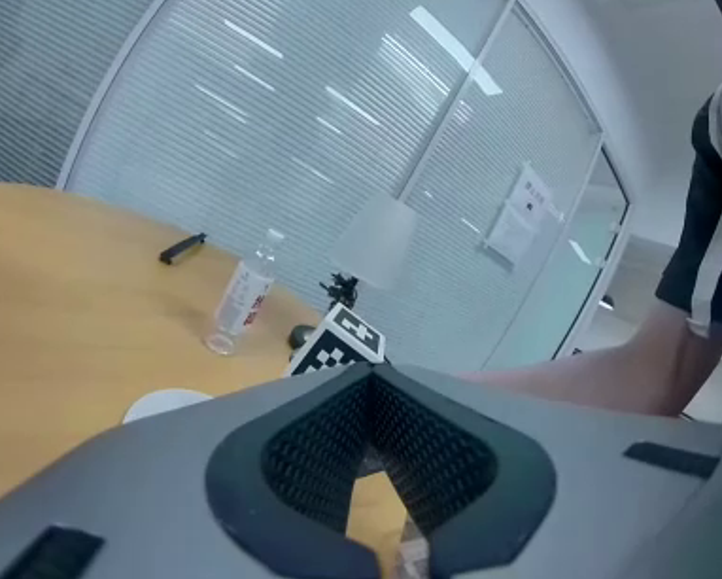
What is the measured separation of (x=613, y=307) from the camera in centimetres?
324.8

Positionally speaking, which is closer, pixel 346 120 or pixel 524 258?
pixel 346 120

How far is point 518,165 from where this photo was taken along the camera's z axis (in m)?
1.228

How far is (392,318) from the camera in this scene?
131.0 centimetres

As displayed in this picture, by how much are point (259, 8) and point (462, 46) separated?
33.28 inches

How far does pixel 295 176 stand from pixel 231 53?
47.9cm

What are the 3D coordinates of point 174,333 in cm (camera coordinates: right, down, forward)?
(-31.0, 8.6, 44.4)

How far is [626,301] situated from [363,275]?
14.241 ft

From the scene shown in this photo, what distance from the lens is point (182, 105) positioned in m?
0.704

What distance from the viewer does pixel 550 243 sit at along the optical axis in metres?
1.529

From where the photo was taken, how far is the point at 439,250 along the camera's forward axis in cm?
125.3

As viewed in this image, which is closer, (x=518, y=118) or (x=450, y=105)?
(x=450, y=105)

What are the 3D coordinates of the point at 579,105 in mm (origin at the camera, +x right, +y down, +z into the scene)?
(1353, -1049, 1232)

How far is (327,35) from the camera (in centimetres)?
73.7

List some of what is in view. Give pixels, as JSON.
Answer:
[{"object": "plate", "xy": [163, 405]}]

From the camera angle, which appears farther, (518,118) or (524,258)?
(524,258)

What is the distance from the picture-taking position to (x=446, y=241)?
4.090 ft

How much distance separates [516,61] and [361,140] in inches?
37.29
